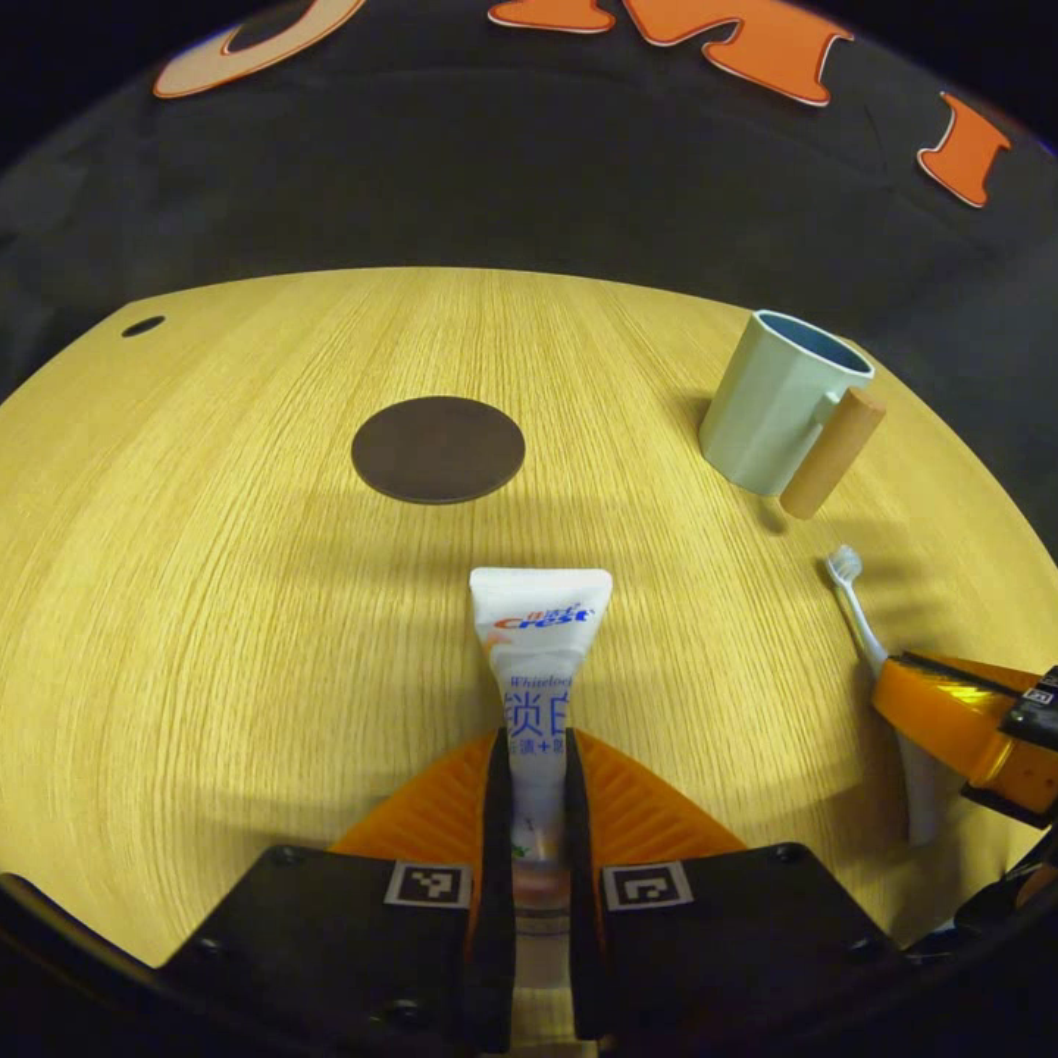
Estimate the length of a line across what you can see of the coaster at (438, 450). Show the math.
Physical span: about 9.2 cm
Edge pixels: (351, 450), (525, 450)
Apparent span = 525 - 351 = 174 px
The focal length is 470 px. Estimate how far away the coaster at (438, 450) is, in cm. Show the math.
Distance from the camera = focal length * physical span / apparent span = 470 * 9.2 / 174 = 24.9 cm
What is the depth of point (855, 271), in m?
0.452
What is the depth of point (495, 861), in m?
0.072
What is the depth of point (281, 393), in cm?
26.9
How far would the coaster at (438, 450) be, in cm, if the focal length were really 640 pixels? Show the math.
Distance from the camera = focal length * physical span / apparent span = 640 * 9.2 / 174 = 33.8 cm
